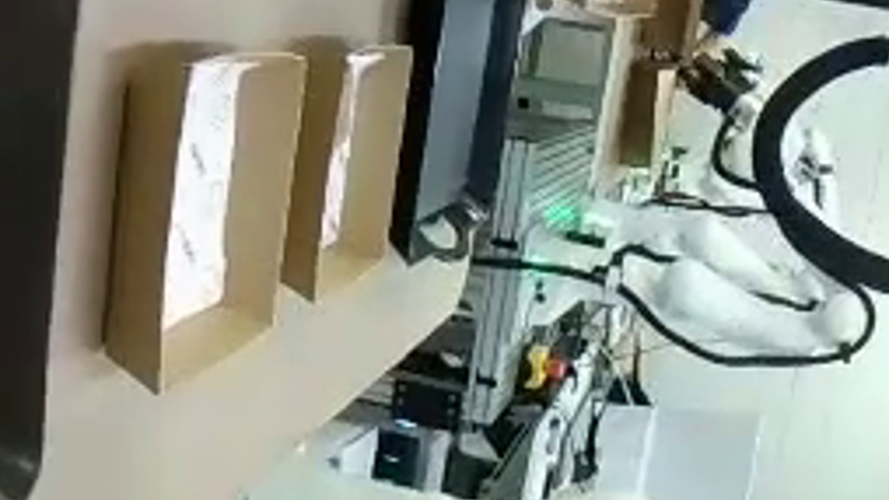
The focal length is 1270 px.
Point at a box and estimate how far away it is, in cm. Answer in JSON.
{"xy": [176, 141], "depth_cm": 50.7}
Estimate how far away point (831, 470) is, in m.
4.385
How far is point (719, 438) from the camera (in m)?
2.981
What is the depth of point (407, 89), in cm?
82.9
